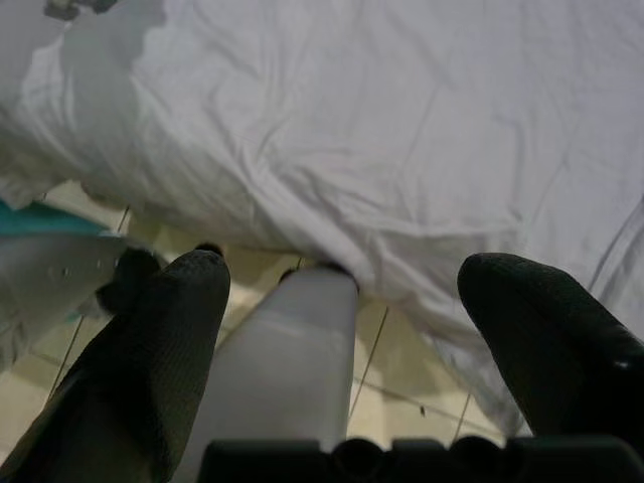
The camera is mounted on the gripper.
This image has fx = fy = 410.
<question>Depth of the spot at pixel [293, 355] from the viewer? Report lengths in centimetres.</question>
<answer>Estimated at 20.7 centimetres.</answer>
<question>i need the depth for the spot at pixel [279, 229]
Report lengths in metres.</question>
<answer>It's about 0.370 metres away.</answer>
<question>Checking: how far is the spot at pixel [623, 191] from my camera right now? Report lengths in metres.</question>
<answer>I'd estimate 0.310 metres.</answer>
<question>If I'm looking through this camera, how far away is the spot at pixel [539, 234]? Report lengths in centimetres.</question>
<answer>Around 31.9 centimetres.</answer>
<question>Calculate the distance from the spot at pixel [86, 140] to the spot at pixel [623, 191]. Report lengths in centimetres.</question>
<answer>Around 45.7 centimetres.</answer>
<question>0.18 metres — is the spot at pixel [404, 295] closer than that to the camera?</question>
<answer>no</answer>
